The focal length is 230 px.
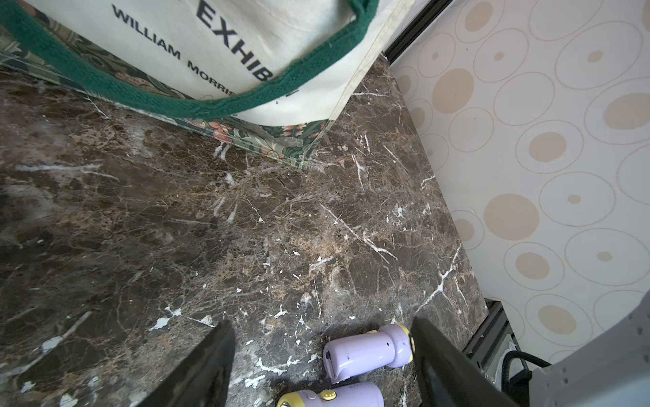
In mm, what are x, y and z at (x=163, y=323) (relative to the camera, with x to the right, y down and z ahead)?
(-137, 97, 197)

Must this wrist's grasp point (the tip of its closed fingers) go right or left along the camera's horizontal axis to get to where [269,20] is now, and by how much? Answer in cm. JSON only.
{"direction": "left", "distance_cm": 2.9}

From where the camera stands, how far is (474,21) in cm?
56.3

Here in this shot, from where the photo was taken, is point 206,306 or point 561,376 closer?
point 206,306

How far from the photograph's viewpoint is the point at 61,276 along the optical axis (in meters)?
0.172

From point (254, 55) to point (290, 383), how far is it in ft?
0.923

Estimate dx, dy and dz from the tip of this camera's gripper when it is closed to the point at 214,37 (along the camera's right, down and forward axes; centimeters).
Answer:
(-6.7, -14.8, 4.7)

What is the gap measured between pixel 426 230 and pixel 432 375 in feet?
1.460

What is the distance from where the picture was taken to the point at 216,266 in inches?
9.24

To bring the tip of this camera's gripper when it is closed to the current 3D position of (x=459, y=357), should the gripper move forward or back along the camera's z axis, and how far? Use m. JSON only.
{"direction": "back", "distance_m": 0.025}

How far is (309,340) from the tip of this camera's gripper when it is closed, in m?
0.198

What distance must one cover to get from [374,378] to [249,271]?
0.213 meters

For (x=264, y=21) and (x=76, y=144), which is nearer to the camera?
(x=264, y=21)

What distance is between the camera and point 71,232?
18.3cm

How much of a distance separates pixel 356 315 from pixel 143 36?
13.43 inches

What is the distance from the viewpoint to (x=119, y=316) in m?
0.183

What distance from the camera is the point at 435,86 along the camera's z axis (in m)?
0.648

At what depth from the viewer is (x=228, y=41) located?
5.61 inches

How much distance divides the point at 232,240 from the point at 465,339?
0.472 meters

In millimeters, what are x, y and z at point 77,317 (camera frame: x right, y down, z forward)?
(-183, 80, 170)

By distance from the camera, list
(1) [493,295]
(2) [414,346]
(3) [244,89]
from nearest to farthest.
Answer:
(2) [414,346] → (3) [244,89] → (1) [493,295]

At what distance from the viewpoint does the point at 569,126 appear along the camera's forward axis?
460mm

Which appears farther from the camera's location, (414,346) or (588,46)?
(588,46)

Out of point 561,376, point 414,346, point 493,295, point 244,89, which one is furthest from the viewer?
point 493,295

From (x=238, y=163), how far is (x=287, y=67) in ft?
0.547

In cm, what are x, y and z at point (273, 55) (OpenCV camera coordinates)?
(-3.0, -8.6, 14.2)

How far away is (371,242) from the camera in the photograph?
1.242ft
